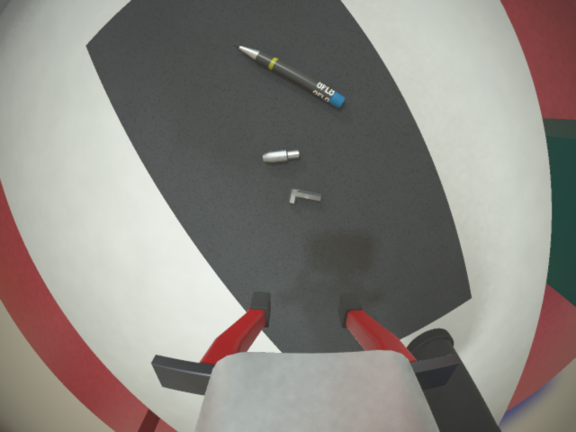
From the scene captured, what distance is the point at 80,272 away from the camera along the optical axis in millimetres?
346

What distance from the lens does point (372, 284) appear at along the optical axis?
320 millimetres

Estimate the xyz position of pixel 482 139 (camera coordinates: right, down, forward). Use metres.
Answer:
(0.253, -0.100, 0.255)

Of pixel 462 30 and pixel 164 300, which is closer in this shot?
pixel 462 30

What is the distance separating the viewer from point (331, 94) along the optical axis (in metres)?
0.241

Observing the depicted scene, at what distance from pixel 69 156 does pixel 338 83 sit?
39.5cm

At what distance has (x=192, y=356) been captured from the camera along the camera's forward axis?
0.382 meters

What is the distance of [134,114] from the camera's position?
0.266m

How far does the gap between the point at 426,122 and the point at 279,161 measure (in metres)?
0.179

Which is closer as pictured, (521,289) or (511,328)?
(521,289)

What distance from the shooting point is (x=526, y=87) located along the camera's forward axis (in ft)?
0.732

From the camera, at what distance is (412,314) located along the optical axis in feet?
1.097

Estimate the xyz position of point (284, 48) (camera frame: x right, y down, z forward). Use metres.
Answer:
(-0.003, -0.185, 0.240)

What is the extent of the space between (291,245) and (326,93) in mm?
179

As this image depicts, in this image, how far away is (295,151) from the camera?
265 millimetres

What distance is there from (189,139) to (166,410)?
2.102 feet

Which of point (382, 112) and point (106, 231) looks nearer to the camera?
point (382, 112)
